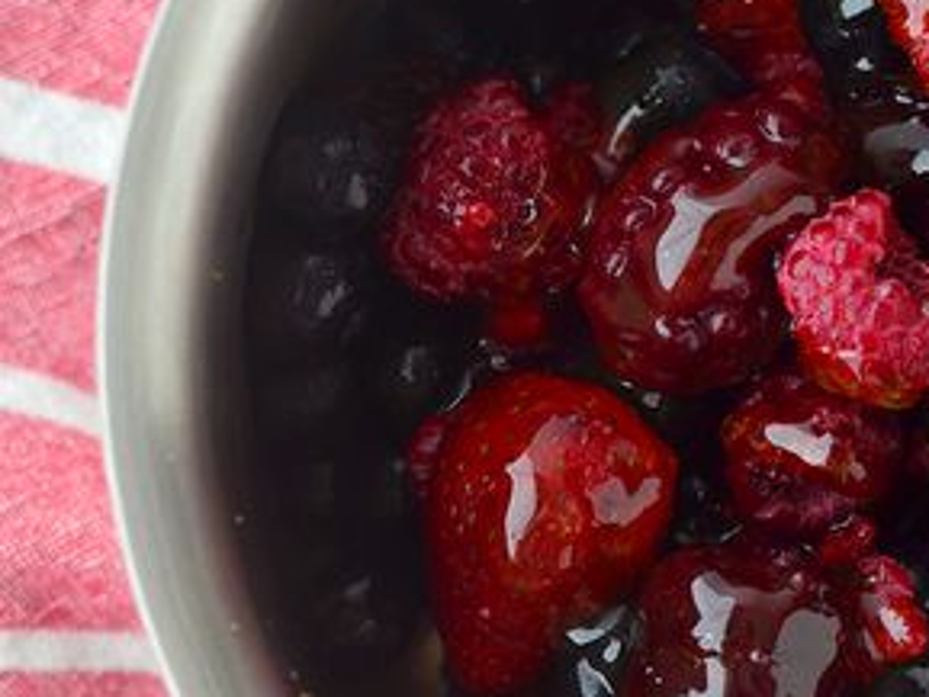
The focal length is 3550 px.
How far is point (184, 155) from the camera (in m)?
0.321
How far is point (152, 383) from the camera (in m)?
0.321
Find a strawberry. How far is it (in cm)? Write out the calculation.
Location: (538, 518)
Endpoints: (467, 688), (593, 383)
Size in the image = sqrt((593 - 467)**2 + (688 - 383)**2) = 330 px
Real size ~ 3.2 cm
Depth = focal length * real size / size in the image = 3550 * 3.2 / 330 = 34.4 cm
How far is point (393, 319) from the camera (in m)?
0.355
